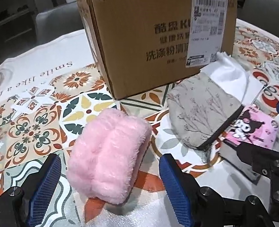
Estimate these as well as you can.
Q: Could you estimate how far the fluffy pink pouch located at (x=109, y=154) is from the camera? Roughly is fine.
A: 13 cm
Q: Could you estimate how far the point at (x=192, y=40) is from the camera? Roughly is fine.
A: 22 cm
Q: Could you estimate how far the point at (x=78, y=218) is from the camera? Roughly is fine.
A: 13 cm
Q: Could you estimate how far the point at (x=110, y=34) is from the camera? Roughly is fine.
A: 18 cm
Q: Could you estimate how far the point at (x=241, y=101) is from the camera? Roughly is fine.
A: 21 cm
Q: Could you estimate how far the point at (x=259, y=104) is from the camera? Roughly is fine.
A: 22 cm
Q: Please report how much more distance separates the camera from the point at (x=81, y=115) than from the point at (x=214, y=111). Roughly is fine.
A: 3 cm
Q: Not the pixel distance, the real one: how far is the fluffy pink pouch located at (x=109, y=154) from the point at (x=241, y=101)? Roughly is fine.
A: 19 cm
